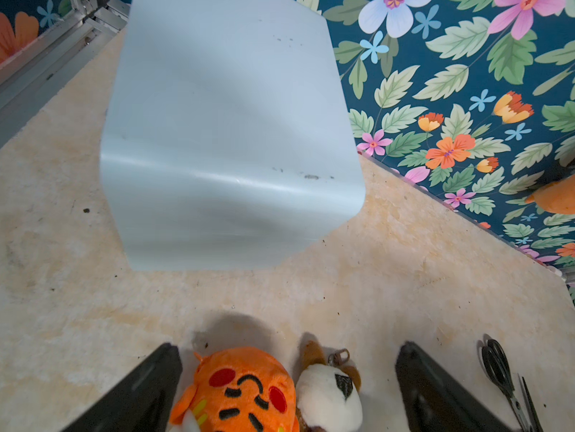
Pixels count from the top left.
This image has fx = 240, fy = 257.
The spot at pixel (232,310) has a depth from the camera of 245 millimeters.
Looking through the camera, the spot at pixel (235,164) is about 113 millimeters away.
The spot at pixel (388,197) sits 434 millimeters from the camera.
